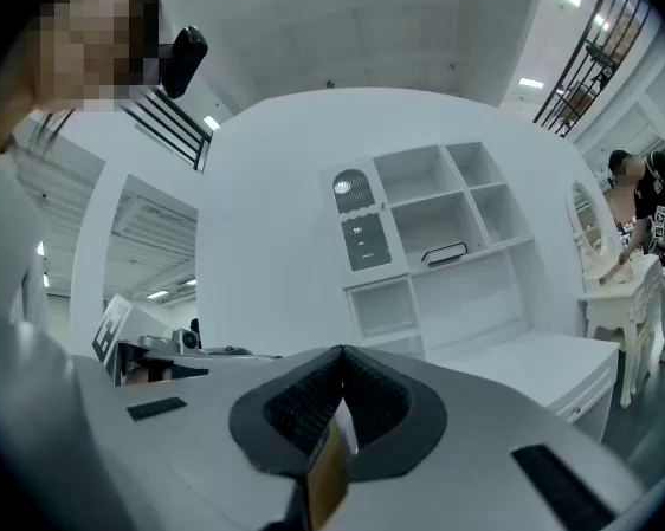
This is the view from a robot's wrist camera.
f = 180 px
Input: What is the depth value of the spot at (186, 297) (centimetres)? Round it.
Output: 315
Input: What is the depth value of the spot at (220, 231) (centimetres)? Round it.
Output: 139
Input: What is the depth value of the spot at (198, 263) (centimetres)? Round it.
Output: 142
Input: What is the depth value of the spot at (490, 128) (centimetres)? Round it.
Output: 89
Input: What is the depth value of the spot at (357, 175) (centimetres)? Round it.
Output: 85
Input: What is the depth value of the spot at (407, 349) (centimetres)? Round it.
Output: 83
